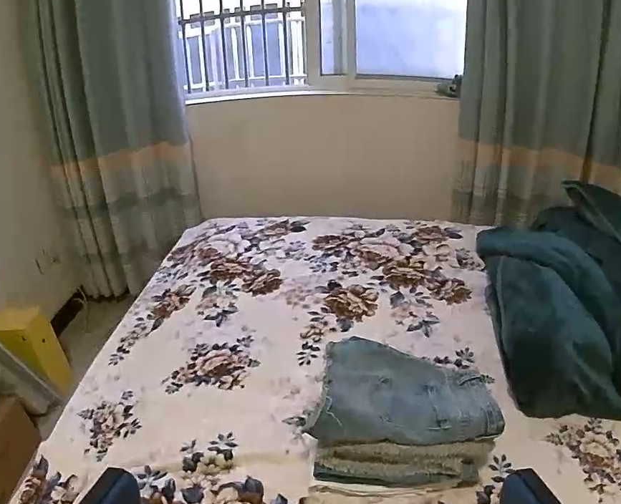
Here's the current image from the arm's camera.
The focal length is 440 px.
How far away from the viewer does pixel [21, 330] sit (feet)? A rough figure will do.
Approximately 5 ft.
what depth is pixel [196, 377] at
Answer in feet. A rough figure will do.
Approximately 3 ft.
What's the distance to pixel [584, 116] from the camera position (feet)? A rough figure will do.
Approximately 5 ft.
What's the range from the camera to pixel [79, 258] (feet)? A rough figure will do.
Approximately 7 ft.
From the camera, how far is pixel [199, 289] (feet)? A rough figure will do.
Approximately 5 ft.
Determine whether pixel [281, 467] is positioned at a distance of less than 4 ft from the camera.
Yes.
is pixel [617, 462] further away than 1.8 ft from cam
Yes.
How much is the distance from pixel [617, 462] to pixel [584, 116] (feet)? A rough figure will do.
Approximately 5 ft.
